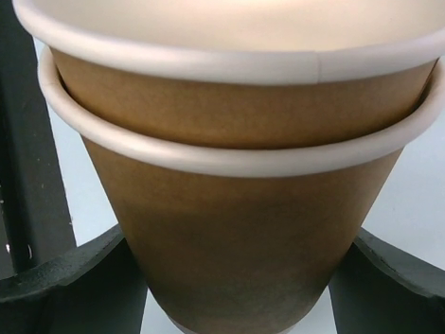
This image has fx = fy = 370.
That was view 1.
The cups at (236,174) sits 5.6 centimeters from the camera.
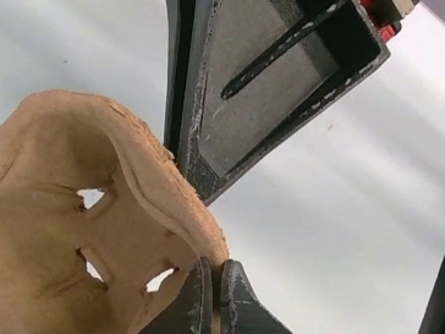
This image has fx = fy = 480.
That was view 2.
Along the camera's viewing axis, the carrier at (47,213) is 18.4 centimeters out.
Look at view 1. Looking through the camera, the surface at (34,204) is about 26.7 centimeters away.
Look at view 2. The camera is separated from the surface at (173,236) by 16.7 centimeters.
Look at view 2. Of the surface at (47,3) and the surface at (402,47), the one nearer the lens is the surface at (47,3).
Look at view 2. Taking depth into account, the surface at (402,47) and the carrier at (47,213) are 49.6 centimeters apart.
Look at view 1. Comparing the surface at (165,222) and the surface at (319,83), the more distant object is the surface at (165,222).
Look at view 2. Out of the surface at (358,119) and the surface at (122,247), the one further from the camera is the surface at (358,119).
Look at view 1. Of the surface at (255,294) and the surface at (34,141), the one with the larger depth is the surface at (34,141).
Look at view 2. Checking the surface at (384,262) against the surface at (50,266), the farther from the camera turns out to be the surface at (384,262).
